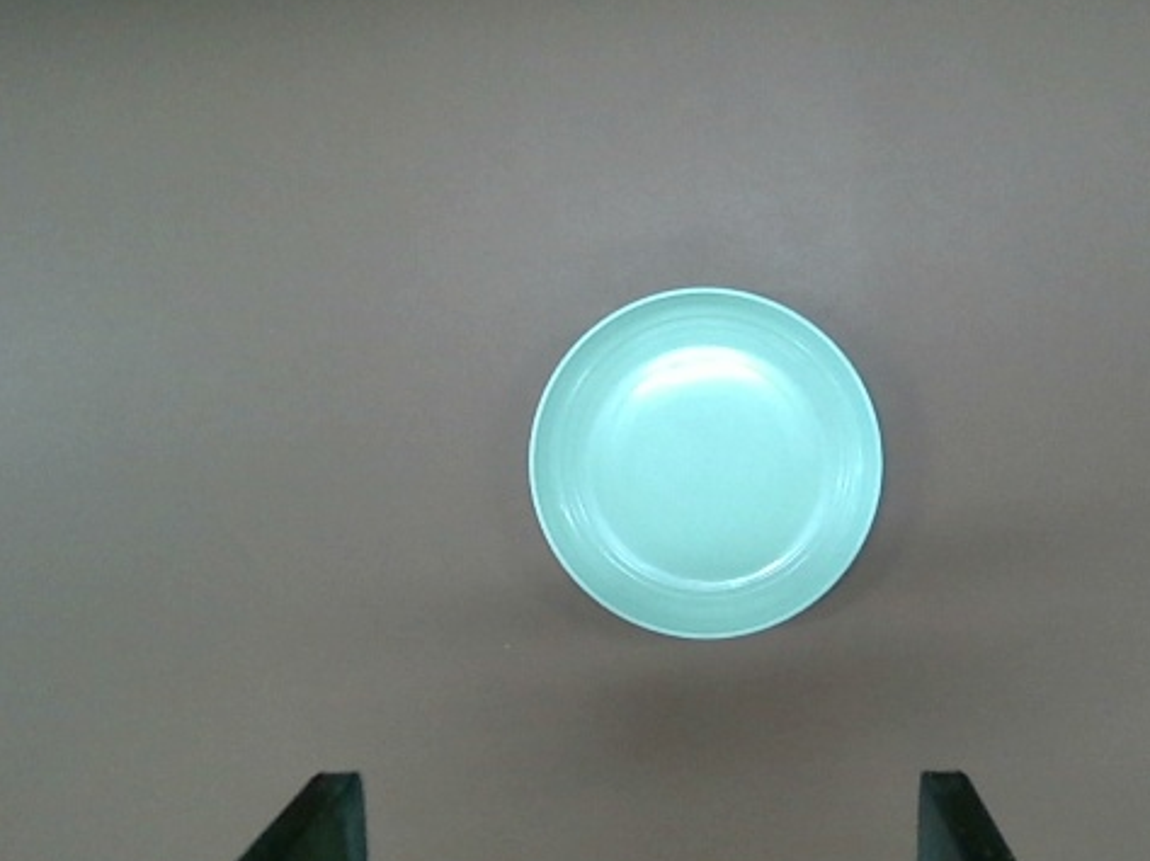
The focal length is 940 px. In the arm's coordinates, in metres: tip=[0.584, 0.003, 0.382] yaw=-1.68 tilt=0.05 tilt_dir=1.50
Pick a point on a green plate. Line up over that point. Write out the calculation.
Green plate: at (704, 462)
Where the gripper would land: (719, 485)
Error right in the picture ≈ -0.009 m
Error up in the picture ≈ 0.014 m
Picture right, in the arm's axes = (cos(yaw), sin(yaw)) = (cos(-1.68), sin(-1.68)) = (-0.109, -0.994)
Picture up, in the arm's axes = (-sin(yaw), cos(yaw)) = (0.994, -0.109)
Move = error right × picture right + error up × picture up = -0.009 × (-0.109, -0.994) + 0.014 × (0.994, -0.109) = (0.015, 0.007) m
Goal = tip + move = (0.584, 0.003) + (0.015, 0.007) = (0.599, 0.010) m
Distance to move = √(0.015² + 0.007²) = 0.017 m
Already lined up (within 0.02 m)? 0.017 < 0.02, so yes
